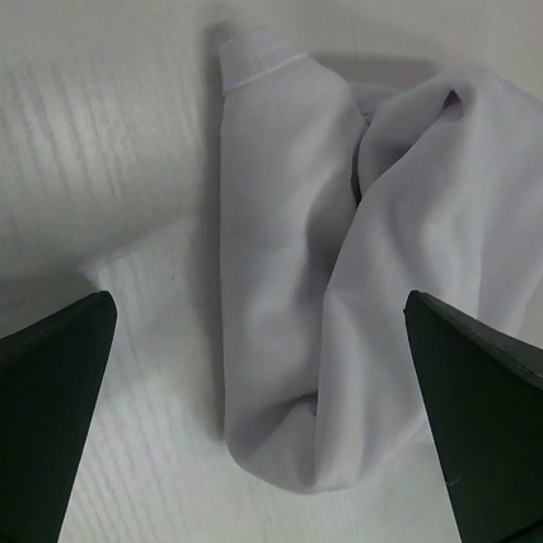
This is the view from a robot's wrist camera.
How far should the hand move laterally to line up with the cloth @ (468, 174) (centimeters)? 6.9 cm right
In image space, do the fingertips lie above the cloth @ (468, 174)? No
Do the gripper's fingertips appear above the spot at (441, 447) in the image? Yes
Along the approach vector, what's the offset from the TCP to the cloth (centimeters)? Around 3.9 cm
